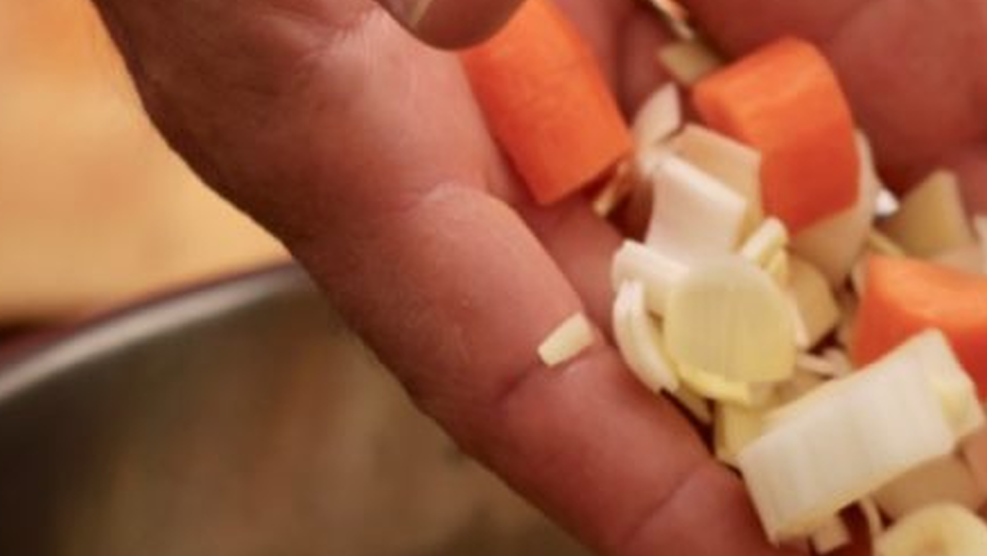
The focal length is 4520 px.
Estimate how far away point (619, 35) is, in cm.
65.6
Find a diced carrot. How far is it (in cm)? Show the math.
Pixel: (547, 102)
Edges: (511, 19), (586, 186)
Span in the image = sqrt((586 - 511)^2 + (186 - 19)^2) = 183 px
Physical span ≈ 2.4 cm
Depth = focal length * physical span / span in the image = 4520 * 2.4 / 183 = 59.3 cm
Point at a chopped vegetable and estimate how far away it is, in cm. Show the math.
Pixel: (857, 437)
Edges: (753, 500), (961, 371)
Span in the image = sqrt((961 - 753)^2 + (500 - 371)^2) = 245 px
Physical span ≈ 3.1 cm
Depth = focal length * physical span / span in the image = 4520 * 3.1 / 245 = 57.2 cm
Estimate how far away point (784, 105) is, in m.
0.62
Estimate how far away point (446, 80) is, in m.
0.60
